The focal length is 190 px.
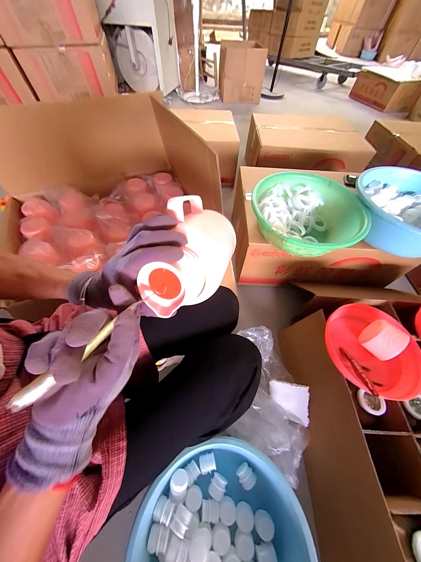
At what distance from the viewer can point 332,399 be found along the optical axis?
537 millimetres

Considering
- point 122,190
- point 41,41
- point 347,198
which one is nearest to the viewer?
point 347,198

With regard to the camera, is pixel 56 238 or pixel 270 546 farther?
pixel 56 238

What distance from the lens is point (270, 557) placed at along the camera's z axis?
462 mm

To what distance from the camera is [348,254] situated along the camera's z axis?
0.699 meters

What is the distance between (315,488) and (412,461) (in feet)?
0.878

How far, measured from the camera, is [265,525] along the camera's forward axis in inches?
18.94

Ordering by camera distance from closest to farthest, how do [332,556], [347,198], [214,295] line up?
[214,295], [332,556], [347,198]

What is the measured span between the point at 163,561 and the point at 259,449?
323 mm

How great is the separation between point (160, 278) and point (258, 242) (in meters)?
0.512

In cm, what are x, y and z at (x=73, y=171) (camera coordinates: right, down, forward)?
(-54.2, -43.2, 75.6)

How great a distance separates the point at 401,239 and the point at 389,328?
300mm

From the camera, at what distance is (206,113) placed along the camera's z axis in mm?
1303

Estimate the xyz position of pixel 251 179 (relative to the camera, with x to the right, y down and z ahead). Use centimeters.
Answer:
(20.3, -50.0, 94.4)

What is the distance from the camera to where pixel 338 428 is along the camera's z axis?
20.36 inches

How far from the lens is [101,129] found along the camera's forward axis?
0.676 metres

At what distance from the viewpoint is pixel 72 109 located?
0.620m

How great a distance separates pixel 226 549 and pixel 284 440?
0.936 feet

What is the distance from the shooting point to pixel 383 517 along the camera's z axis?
40.4 centimetres

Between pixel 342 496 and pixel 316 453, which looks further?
pixel 316 453

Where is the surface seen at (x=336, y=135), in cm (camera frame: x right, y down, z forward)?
(81.5, -93.8, 123.4)

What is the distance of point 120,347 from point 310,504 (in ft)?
2.415
